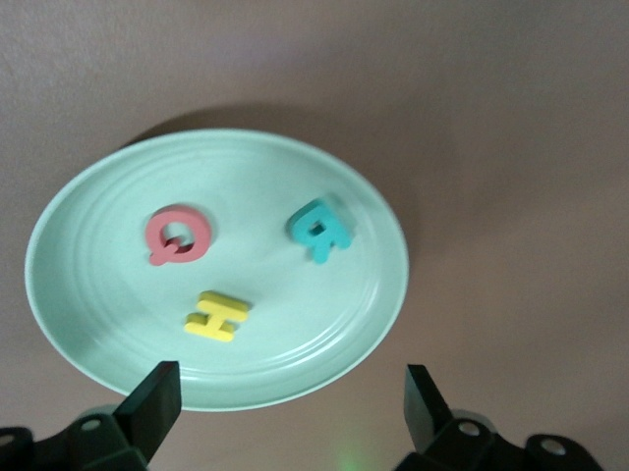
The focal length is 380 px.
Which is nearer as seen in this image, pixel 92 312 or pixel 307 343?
pixel 92 312

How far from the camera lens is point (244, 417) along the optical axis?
0.32m

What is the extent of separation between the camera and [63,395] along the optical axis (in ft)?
0.89

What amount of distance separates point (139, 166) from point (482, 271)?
0.22m

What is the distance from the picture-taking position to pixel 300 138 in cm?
19.1

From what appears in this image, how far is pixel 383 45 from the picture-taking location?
172 millimetres

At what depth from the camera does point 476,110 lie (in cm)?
19.7

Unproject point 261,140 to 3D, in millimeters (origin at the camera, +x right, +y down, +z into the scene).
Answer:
(-24, -42, 163)

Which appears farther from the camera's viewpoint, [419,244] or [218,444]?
[218,444]

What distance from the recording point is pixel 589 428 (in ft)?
1.43

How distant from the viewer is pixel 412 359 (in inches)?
12.16

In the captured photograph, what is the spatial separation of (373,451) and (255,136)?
1.177 feet

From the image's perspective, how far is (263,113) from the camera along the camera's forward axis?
0.593 feet

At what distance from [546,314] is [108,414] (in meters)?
0.31

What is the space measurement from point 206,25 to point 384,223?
12.2cm

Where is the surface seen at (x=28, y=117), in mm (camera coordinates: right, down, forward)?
(-127, -54, 166)

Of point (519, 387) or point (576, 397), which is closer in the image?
point (519, 387)
